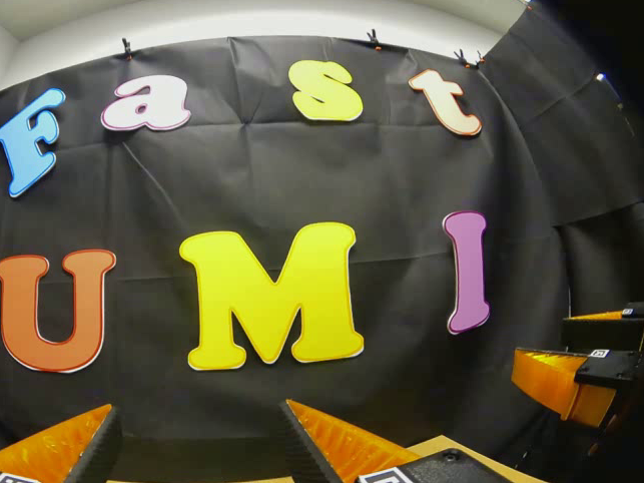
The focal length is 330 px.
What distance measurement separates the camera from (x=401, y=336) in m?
0.636

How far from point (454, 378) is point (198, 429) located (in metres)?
0.556

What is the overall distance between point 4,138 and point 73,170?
0.344 meters

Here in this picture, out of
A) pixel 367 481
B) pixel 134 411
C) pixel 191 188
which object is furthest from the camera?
pixel 191 188

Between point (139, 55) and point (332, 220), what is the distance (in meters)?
0.809

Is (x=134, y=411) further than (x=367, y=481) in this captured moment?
Yes

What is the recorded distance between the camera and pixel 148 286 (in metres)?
0.517

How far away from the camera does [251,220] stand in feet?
1.998

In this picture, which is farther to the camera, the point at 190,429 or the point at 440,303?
the point at 440,303

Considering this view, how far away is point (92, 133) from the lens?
24.08 inches

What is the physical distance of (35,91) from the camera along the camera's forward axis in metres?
0.610

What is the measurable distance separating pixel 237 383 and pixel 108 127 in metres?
0.737

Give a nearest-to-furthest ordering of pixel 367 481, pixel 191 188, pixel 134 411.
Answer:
pixel 367 481 < pixel 134 411 < pixel 191 188

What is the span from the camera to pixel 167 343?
0.488 m

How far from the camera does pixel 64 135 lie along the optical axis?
0.593 meters

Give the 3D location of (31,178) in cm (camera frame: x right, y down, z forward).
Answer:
(-68.7, -20.9, 53.7)

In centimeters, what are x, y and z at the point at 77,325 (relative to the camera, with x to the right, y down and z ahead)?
(-44.6, 17.7, 44.9)

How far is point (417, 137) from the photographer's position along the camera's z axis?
74.5cm

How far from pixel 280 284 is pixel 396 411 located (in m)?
0.418

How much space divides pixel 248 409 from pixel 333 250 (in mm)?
377

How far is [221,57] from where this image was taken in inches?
30.42

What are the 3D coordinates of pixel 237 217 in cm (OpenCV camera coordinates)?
(-16.1, -5.3, 60.5)

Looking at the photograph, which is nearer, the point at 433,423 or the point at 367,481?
the point at 367,481
